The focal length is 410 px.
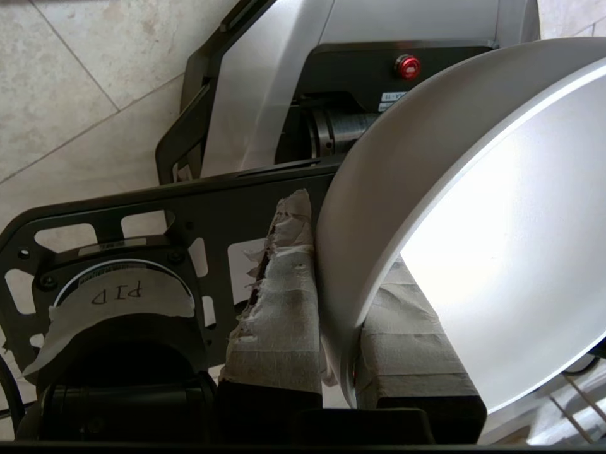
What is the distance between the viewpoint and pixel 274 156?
1.629 feet

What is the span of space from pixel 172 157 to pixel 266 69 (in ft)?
0.492

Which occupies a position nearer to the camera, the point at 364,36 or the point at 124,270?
the point at 124,270

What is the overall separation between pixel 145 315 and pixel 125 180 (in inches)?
21.88

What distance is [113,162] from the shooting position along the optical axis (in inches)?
26.77

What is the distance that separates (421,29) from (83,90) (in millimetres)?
478

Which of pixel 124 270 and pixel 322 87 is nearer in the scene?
pixel 124 270

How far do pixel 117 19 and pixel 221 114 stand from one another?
0.839ft

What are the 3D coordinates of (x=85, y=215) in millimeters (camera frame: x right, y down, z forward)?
(-136, -7, 253)

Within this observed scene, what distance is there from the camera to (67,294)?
0.813 feet

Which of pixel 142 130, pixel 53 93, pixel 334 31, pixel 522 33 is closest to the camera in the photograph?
pixel 334 31

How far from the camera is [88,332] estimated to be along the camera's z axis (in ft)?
0.651

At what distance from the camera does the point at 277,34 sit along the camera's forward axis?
1.364 ft

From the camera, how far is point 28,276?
0.252m

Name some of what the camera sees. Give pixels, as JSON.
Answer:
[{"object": "small plain white ceramic bowl", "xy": [518, 221]}]

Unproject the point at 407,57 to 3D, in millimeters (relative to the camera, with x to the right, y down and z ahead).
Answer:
(120, -195, 475)

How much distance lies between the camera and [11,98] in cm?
57.1

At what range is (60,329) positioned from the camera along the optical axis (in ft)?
0.685
